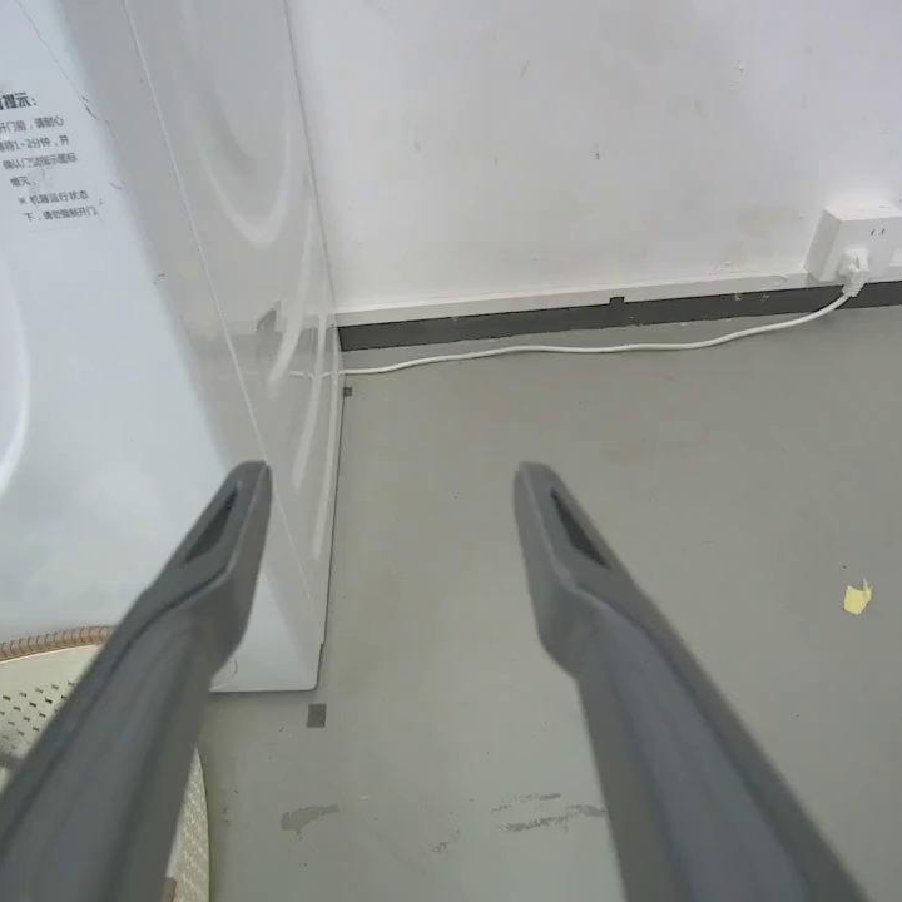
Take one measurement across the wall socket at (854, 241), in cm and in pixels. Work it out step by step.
Real span ≈ 11.1 cm
Edges: (812, 243), (901, 240)
Span in the image = √((901 − 812)² + (243 − 240)²) = 89 px
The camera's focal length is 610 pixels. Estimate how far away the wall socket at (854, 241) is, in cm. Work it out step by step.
Depth = focal length × real span ÷ span in the image = 610 × 11.1 ÷ 89 = 76.1 cm
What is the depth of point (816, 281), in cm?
82.0
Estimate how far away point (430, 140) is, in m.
0.72
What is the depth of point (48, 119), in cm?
21.9
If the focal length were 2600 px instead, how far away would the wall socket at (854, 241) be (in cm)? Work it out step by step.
Depth = focal length × real span ÷ span in the image = 2600 × 11.1 ÷ 89 = 324.3 cm
